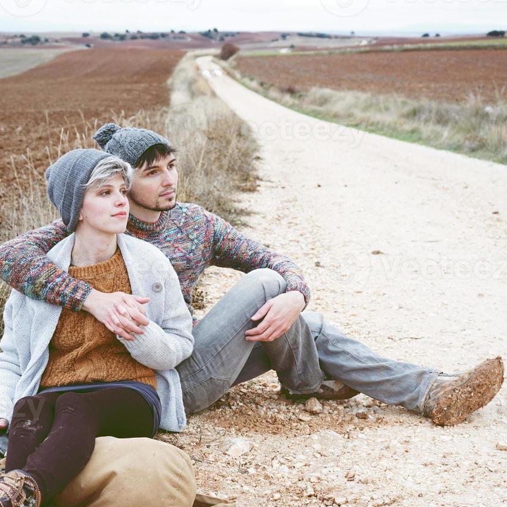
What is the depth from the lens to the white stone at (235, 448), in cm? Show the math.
Edge pixels: (219, 446), (251, 446)
Physical size across the view ≈ 14.3 cm
Size in pixels = 251 − 219 = 32 px
Focal length ≈ 650 px
Depth = focal length × physical size ÷ size in pixels = 650 × 14.3 ÷ 32 = 290.5 cm
